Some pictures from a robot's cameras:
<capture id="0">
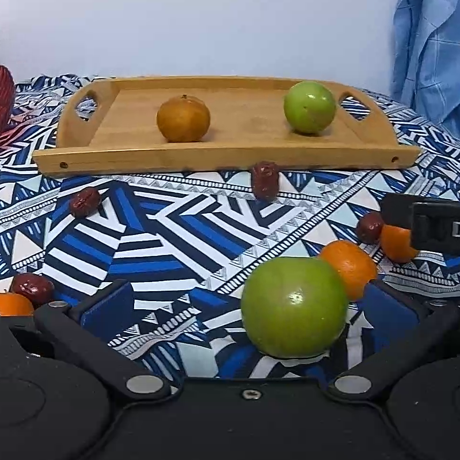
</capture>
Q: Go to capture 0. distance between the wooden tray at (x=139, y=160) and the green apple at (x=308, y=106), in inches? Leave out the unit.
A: 7.1
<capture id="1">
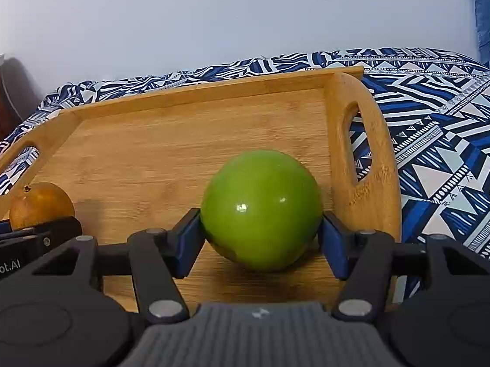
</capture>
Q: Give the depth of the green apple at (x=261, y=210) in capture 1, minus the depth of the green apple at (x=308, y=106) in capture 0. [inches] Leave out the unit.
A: -9.6
